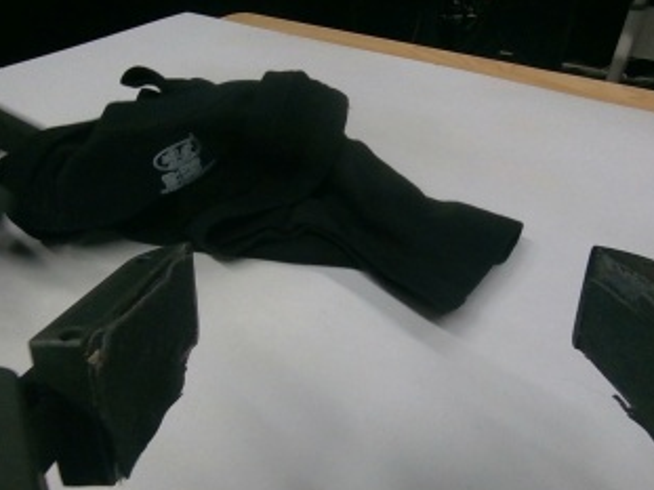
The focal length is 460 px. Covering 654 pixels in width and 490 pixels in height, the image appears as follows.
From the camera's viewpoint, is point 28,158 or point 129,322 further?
point 28,158

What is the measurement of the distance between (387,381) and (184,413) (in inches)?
3.21

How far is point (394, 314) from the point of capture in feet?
0.69

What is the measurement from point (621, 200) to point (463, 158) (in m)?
0.10

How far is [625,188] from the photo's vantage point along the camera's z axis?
271mm

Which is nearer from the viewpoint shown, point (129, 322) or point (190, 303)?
point (129, 322)

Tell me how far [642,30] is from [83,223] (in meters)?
1.73

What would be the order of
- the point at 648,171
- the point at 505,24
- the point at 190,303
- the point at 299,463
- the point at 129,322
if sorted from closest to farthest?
the point at 129,322 → the point at 190,303 → the point at 299,463 → the point at 648,171 → the point at 505,24

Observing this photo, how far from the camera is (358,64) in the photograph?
45.6 centimetres

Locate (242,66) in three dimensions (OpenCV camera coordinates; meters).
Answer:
(-0.086, -0.184, 0.472)

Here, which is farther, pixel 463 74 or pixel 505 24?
pixel 505 24

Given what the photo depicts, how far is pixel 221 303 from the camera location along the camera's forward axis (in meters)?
0.22

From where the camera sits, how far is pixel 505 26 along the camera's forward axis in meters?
1.83

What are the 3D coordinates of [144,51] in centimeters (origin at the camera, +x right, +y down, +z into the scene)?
(-20.8, -22.1, 52.4)

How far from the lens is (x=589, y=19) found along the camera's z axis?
5.090 feet

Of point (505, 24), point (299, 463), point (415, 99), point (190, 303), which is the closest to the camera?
point (190, 303)

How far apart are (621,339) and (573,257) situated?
6.61 inches

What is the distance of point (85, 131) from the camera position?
0.805 feet

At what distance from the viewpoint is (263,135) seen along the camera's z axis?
24.9 cm

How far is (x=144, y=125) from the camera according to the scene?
0.24 metres

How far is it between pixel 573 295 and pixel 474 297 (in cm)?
4.6

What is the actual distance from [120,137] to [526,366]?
22.1cm

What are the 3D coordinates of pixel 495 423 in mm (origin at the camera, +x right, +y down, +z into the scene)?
(62, 66, 167)
